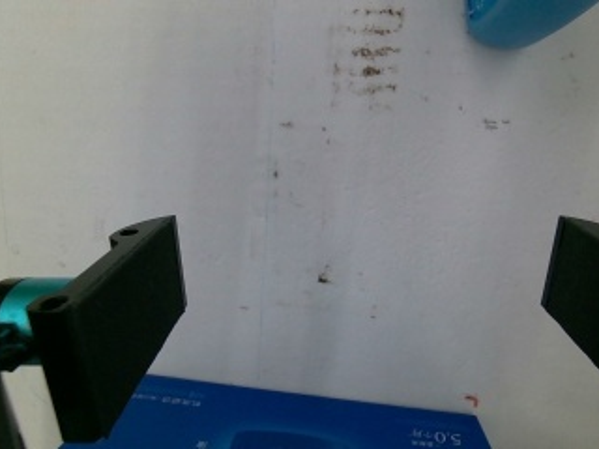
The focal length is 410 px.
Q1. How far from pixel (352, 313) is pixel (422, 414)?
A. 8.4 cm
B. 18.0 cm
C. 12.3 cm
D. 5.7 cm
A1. A. 8.4 cm

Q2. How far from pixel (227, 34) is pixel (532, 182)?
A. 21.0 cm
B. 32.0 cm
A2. A. 21.0 cm

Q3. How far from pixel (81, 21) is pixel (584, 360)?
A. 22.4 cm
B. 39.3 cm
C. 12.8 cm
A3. B. 39.3 cm

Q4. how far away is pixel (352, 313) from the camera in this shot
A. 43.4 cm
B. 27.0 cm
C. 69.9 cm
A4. B. 27.0 cm

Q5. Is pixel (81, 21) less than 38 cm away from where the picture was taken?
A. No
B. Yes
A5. B. Yes

